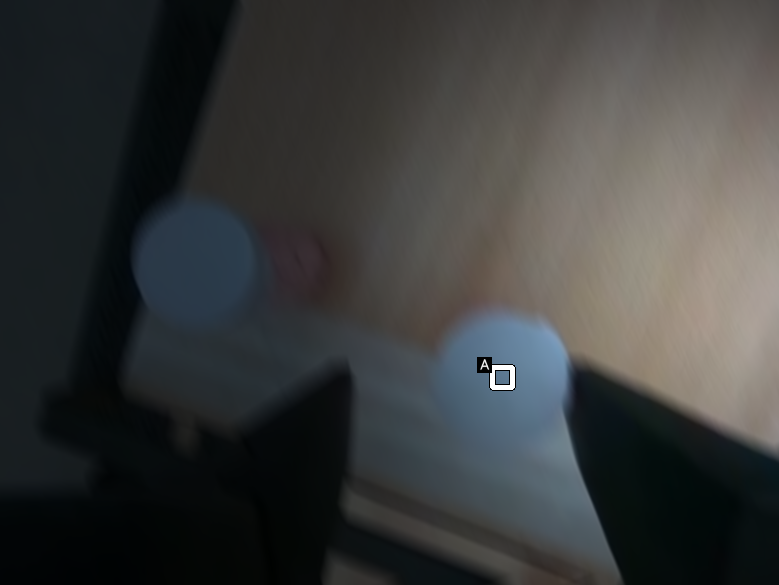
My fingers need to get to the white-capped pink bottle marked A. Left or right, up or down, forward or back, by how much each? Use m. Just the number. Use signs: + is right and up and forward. 0.007, 0.007, -0.008
